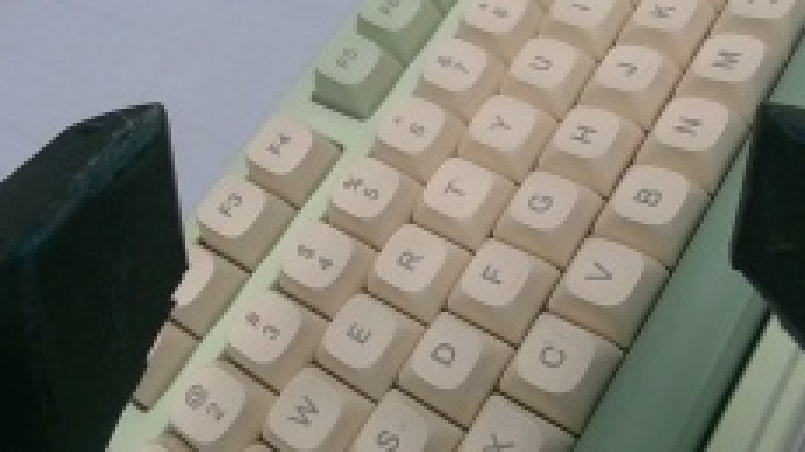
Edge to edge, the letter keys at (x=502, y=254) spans 16 mm.
